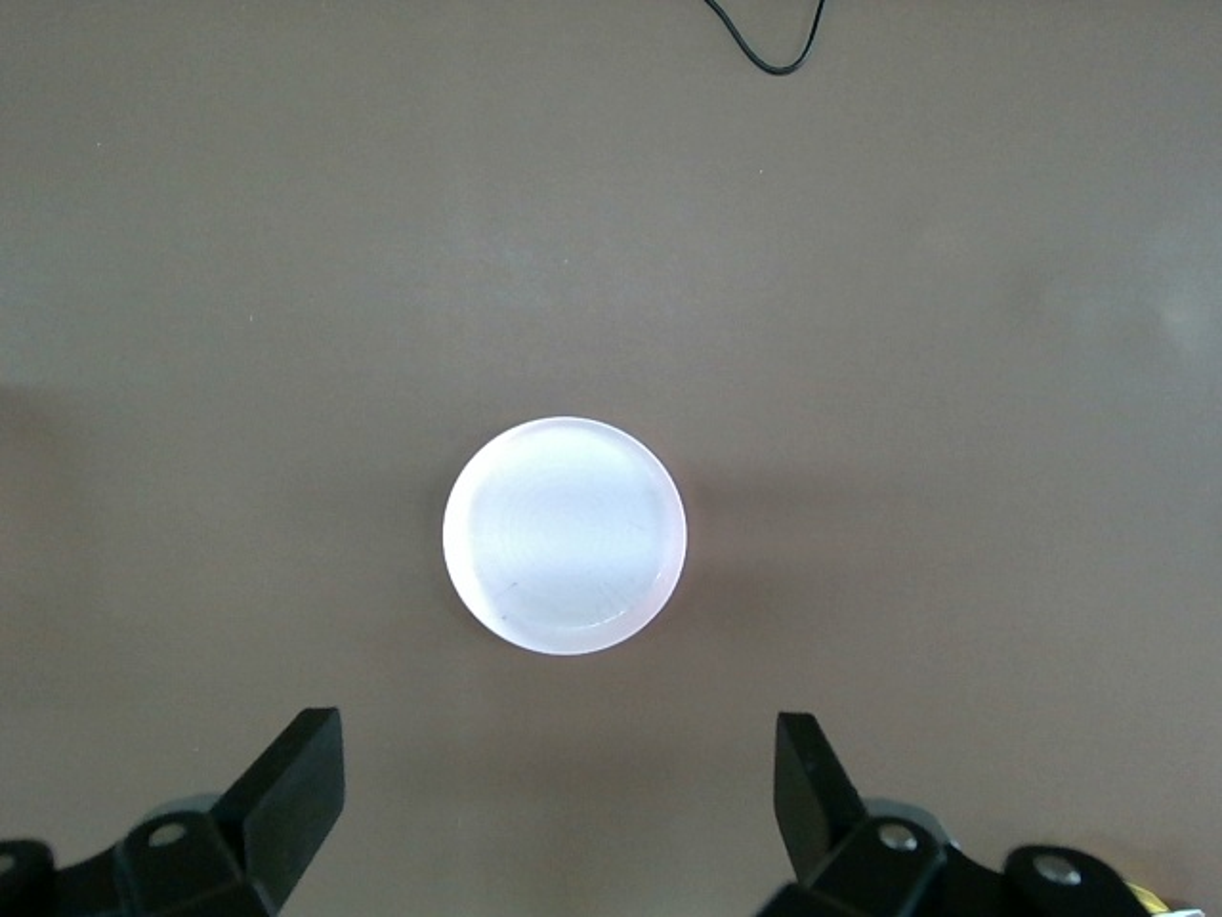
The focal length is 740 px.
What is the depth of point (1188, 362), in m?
0.573
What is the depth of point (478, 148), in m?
0.542
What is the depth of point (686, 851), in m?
0.610
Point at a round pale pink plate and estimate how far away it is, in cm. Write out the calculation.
Position in the image: (564, 535)
Endpoints: (443, 535), (686, 535)
Span in the image = 686 − 443 = 243 px
Actual span ≈ 18.4 cm
Distance from the camera = focal length × actual span / span in the image = 740 × 18.4 / 243 = 56.0 cm
